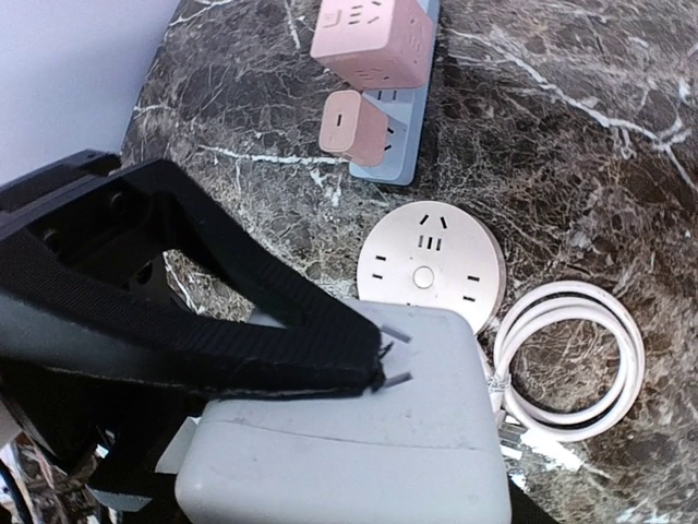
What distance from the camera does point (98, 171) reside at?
82 mm

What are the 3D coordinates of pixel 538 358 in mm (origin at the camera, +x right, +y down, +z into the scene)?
(133, 64, 220)

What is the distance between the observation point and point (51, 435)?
0.243 ft

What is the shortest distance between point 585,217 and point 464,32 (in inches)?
6.75

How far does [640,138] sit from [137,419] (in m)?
0.31

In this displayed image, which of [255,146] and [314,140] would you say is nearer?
[314,140]

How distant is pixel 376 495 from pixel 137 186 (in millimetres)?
80

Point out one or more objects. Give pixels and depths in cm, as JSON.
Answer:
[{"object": "round socket", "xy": [431, 269], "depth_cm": 23.6}, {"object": "white block", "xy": [349, 448], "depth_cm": 5.4}]

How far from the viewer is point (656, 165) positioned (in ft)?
0.58

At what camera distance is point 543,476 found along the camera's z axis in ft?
0.69

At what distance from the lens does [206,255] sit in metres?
0.08

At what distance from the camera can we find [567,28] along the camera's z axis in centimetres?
20.3

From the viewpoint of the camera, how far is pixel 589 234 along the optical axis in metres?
0.20

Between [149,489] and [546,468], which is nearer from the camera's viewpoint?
[149,489]

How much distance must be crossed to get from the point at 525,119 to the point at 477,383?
226mm

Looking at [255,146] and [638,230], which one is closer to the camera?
[638,230]

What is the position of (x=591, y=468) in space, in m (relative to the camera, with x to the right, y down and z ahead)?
(0.174, 0.142, 0.190)

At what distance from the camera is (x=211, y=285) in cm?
40.2
